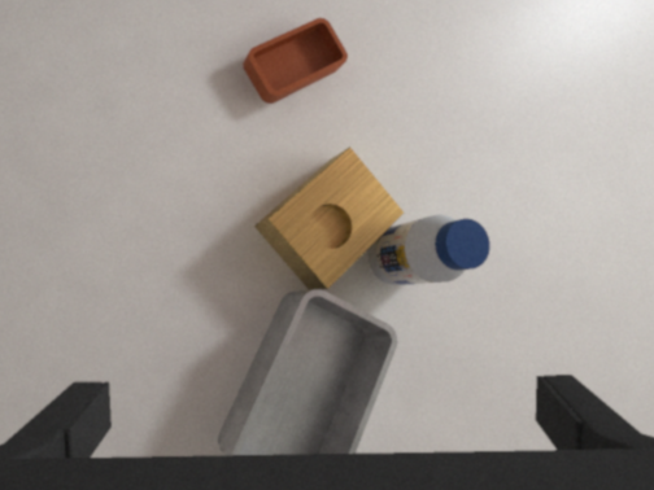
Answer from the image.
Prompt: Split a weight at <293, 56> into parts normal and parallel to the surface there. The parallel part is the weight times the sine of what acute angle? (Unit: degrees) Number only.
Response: 0

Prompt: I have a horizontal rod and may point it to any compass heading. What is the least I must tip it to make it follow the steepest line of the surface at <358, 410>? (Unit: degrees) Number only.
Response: 89

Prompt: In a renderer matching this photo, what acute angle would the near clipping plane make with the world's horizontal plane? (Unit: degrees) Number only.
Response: 21

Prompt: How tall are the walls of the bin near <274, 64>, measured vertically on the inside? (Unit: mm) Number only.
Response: 14

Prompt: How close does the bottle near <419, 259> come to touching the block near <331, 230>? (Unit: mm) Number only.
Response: 5

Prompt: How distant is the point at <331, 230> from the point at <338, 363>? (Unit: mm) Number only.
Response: 92

